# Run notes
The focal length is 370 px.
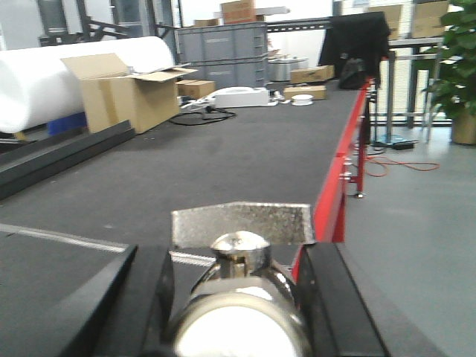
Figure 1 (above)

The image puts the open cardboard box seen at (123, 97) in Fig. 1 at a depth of 61.4 in.
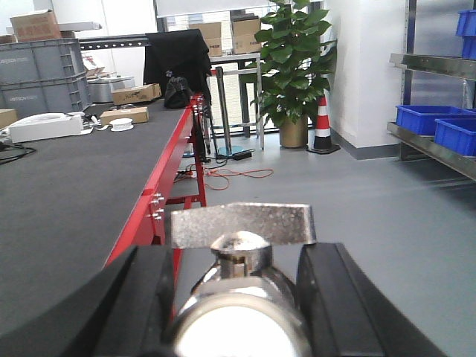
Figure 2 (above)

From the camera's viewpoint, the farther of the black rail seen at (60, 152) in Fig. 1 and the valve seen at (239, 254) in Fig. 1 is the black rail.
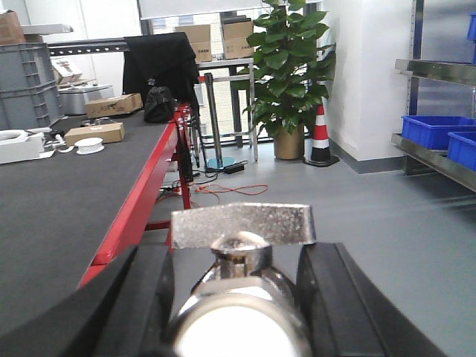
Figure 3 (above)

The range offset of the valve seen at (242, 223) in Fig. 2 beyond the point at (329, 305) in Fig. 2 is 1.6 in.
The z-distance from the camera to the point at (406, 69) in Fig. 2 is 99.8 in.
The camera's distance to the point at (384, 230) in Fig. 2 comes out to 80.0 in.
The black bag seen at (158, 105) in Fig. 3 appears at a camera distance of 71.9 in.
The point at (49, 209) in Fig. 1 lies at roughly 39.4 in from the camera.
